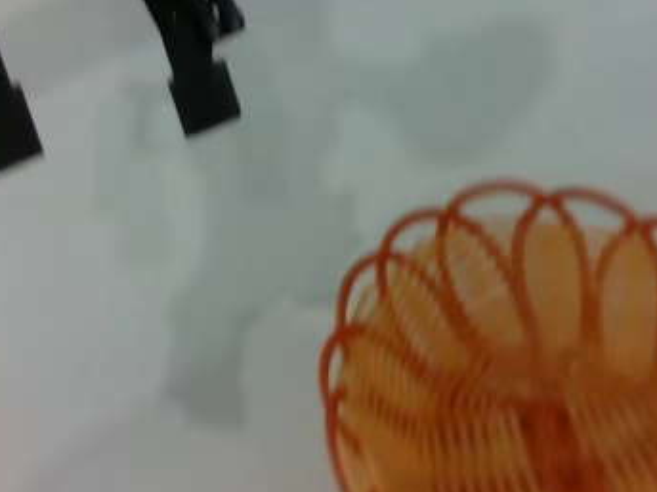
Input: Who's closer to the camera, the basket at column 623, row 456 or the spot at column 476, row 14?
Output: basket at column 623, row 456
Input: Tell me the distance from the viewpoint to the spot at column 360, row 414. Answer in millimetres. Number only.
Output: 314
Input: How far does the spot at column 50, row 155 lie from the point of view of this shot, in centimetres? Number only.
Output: 48.0
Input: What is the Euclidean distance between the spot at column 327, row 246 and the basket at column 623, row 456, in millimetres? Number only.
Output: 144
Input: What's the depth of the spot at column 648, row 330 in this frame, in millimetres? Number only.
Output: 343
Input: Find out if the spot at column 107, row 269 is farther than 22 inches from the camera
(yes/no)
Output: no
